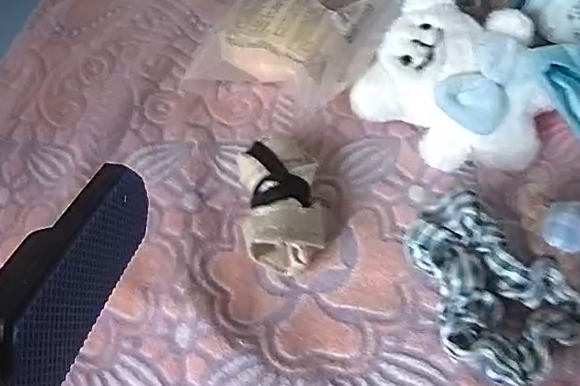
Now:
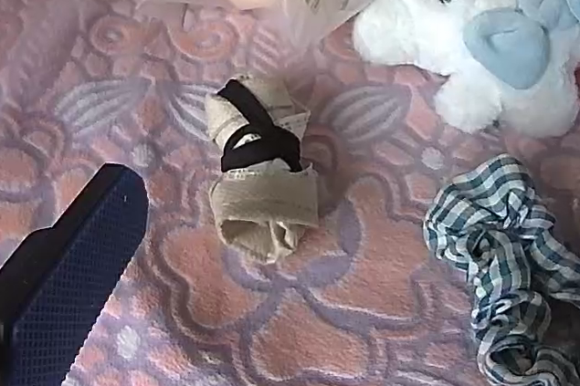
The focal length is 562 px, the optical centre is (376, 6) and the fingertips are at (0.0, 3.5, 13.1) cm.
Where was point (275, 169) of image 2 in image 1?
[290, 205]
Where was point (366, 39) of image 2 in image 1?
[360, 103]
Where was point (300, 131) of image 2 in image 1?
[310, 177]
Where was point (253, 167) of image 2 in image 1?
[273, 204]
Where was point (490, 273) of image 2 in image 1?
[449, 277]
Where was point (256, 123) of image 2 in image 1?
[274, 172]
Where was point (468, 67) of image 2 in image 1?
[440, 120]
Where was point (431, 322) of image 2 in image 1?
[410, 316]
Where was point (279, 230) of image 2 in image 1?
[293, 249]
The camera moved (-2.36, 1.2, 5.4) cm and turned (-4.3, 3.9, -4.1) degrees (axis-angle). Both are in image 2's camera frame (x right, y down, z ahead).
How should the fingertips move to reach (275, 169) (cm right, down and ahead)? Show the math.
In image 1: (290, 205)
Lens distortion: too large to triangulate
Depth by eye ≈ 15.6 cm
Right of the camera ≈ -2.9 cm
Down from the camera ≈ 4.7 cm
From the fingertips = (right, down, depth) − fingertips = (-2.9, 4.7, 15.6) − (0.0, 3.5, 13.1) = (-2.9, 1.2, 2.5) cm
If I closed now, would that point be between the fingertips? no
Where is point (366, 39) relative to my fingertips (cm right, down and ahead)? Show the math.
In image 1: (360, 103)
Lens distortion: small
With the camera's turn undone = (360, 103) rotated by (4.3, -3.9, 4.1) degrees = (317, 58)
Disparity in x = 317 − 366 = -49 px
Pixels from centre = 317 − 376 = -59 px
Depth = (focal length × move right − pixels from centre × move ahead) ÷ disparity = (562 × (-2.36) − (-59) × 5.4) ÷ (-49) = (-1326.32 − (-318.6)) ÷ (-49) = -1007.72 ÷ (-49) = 20.6 cm
Right of the camera = (x − centre x) × depth ÷ focal length = (366 − 376) × 20.6 ÷ 562 = -0.4 cm
Down from the camera = (y − centre y) × depth ÷ focal length = (39 − 6) × 20.6 ÷ 562 = 1.2 cm
From the fingertips = (right, down, depth) − fingertips = (-0.4, 1.2, 20.6) − (0.0, 3.5, 13.1) = (-0.4, -2.3, 7.5) cm
If I closed now, would that point be between the fingertips? no
